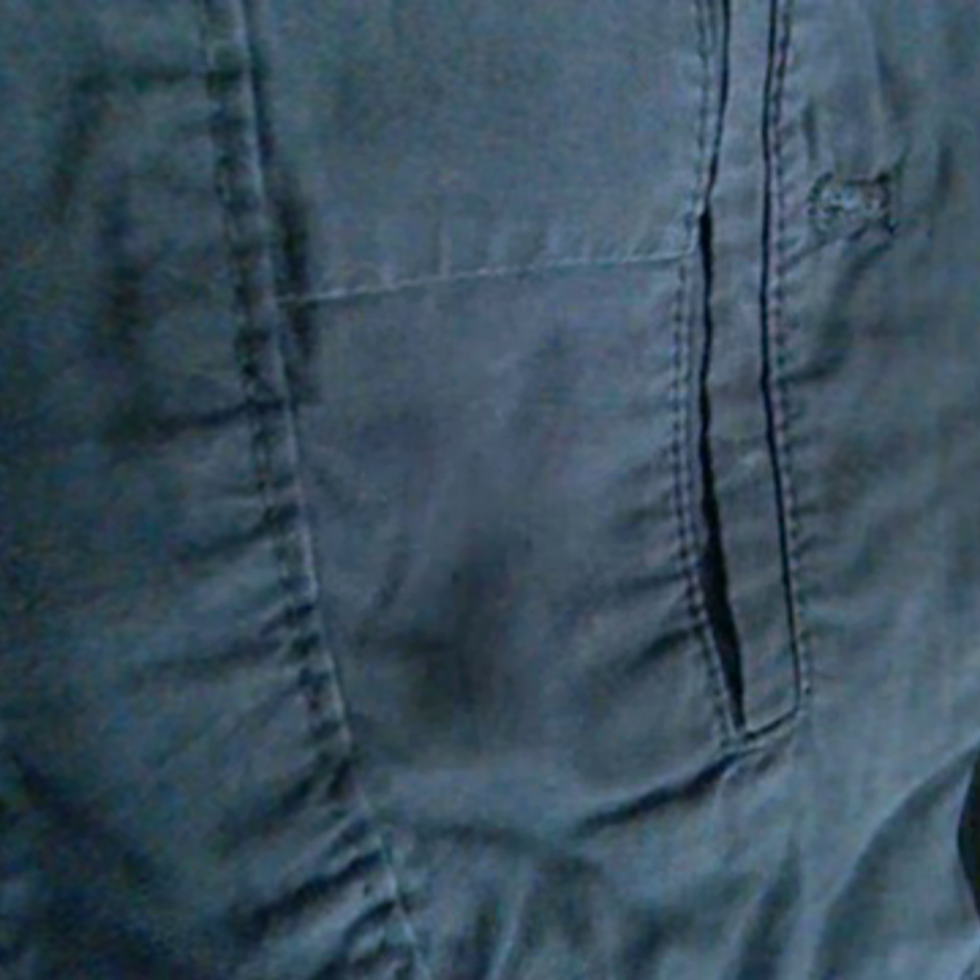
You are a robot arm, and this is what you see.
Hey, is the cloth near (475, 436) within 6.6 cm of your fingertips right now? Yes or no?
Yes.

